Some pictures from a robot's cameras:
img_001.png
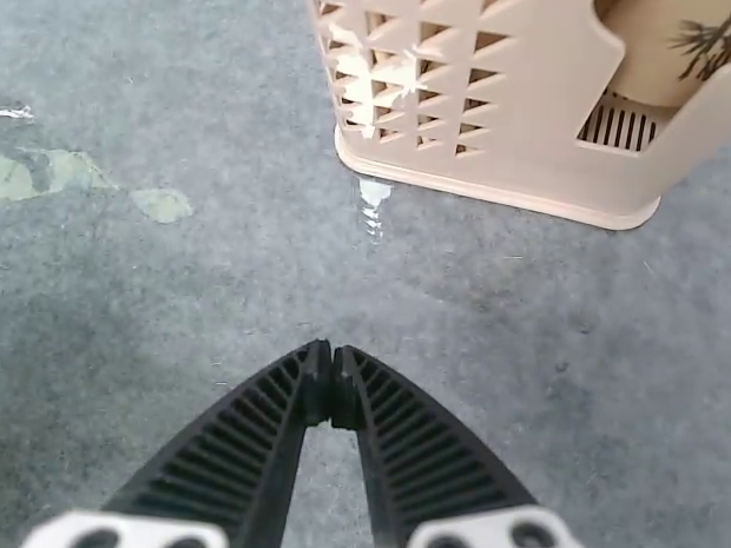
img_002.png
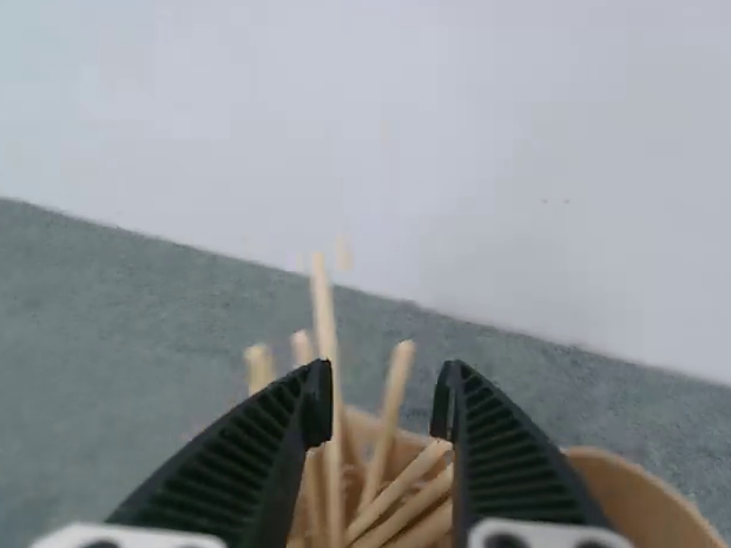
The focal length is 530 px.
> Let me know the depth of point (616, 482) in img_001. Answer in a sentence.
Point (616, 482) in img_001 appears at a camera distance of 0.198 metres.
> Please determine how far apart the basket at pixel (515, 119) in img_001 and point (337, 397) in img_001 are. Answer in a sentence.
From the basket at pixel (515, 119) in img_001 to point (337, 397) in img_001 it is 0.107 metres.
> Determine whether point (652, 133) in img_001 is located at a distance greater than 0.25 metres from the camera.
No.
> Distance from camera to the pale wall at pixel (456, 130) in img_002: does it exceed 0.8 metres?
No.
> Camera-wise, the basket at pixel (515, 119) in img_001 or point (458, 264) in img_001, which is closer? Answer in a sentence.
Between the basket at pixel (515, 119) in img_001 and point (458, 264) in img_001, the one that comes first in depth is the basket at pixel (515, 119) in img_001.
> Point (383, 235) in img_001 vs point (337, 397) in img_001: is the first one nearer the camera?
No.
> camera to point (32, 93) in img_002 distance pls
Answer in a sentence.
Relative to the camera, point (32, 93) in img_002 sits at a depth of 0.376 metres.
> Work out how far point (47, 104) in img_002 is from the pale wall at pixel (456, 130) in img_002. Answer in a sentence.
The vector from point (47, 104) in img_002 to the pale wall at pixel (456, 130) in img_002 has a length of 0.287 metres.
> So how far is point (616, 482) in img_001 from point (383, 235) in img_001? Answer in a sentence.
Taking depth into account, point (616, 482) in img_001 and point (383, 235) in img_001 are 0.132 metres apart.
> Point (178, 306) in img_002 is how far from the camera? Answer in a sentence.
Measured from the camera, point (178, 306) in img_002 is 0.389 metres away.
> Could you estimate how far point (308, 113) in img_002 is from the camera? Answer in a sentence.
Point (308, 113) in img_002 appears at a camera distance of 0.346 metres.
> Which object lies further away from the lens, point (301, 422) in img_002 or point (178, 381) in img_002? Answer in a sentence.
As for point (301, 422) in img_002 and point (178, 381) in img_002, the farther away is point (178, 381) in img_002.
